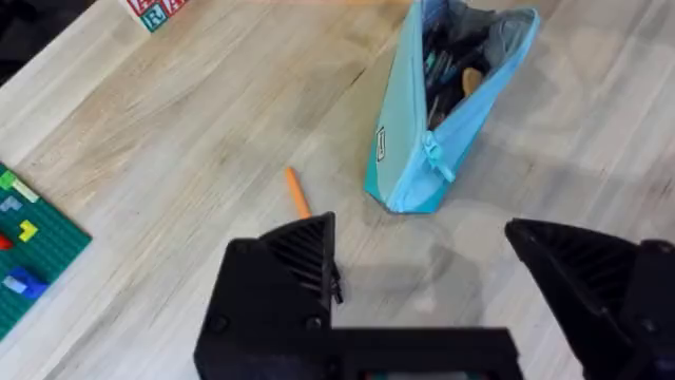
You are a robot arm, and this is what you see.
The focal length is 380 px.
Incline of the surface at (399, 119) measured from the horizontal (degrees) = 70
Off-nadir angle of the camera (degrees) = 16
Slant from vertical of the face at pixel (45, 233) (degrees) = 87
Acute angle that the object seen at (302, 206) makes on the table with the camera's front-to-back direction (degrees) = 25
